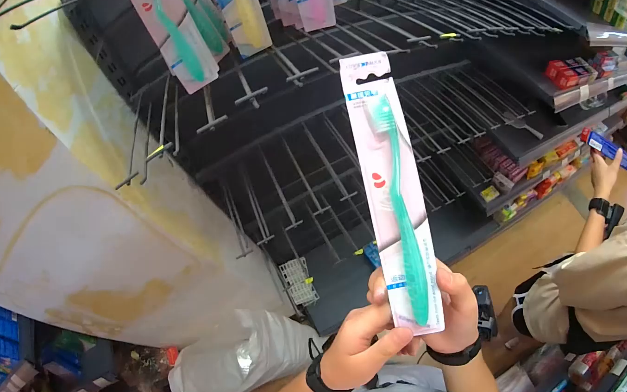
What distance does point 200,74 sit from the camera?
0.28m

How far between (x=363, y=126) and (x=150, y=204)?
0.42 metres

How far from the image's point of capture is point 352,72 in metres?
0.21

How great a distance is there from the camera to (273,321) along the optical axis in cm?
93.4

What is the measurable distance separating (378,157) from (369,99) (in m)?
0.05

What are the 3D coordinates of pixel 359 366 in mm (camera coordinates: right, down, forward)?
(35, 139, 201)

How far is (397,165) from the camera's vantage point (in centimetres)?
19.5

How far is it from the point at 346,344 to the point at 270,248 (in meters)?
1.07

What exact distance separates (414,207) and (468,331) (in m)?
0.13

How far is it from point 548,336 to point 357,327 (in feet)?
2.17

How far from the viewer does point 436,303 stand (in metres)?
0.19

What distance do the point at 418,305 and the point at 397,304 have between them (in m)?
0.02

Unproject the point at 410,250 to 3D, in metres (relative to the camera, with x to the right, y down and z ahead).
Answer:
(0.067, 0.037, 0.188)

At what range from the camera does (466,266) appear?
1295mm

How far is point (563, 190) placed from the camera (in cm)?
138.4

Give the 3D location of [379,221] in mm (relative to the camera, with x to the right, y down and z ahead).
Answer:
(49, 19, 206)

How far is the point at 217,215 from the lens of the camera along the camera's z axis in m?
0.76

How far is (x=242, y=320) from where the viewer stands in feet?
2.46
